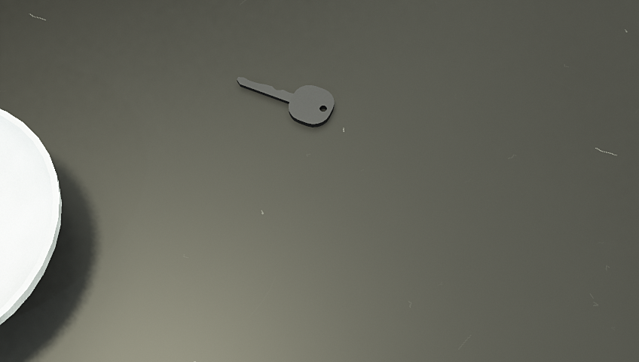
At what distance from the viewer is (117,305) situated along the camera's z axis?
376 mm

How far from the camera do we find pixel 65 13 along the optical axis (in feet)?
1.496

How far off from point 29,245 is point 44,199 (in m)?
0.024

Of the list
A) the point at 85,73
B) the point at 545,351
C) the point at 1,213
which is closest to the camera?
the point at 545,351

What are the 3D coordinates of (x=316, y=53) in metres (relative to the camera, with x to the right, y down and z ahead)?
(-0.002, -0.073, 0.441)

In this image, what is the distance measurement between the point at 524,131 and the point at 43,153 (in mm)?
248

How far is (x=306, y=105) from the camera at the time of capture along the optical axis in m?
0.421

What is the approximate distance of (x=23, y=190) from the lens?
0.394 meters

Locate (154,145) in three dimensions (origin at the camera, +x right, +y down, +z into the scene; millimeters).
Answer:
(-89, -19, 415)

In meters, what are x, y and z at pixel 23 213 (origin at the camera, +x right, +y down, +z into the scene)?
(-0.151, 0.016, 0.392)

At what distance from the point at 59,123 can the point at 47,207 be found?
62 millimetres

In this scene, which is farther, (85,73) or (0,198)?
(85,73)

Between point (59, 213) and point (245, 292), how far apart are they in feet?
0.314

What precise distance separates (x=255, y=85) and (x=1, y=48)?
0.151 m

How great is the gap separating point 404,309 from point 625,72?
18.8 centimetres

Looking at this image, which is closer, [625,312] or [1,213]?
[625,312]

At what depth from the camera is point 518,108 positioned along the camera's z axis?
42.2 cm

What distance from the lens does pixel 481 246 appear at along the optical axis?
0.387 meters

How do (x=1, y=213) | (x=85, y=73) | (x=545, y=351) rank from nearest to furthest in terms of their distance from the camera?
(x=545, y=351) → (x=1, y=213) → (x=85, y=73)

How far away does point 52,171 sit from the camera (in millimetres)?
367

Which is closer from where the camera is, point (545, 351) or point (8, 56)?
point (545, 351)

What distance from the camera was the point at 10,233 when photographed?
38.9cm

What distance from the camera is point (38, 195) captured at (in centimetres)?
38.7
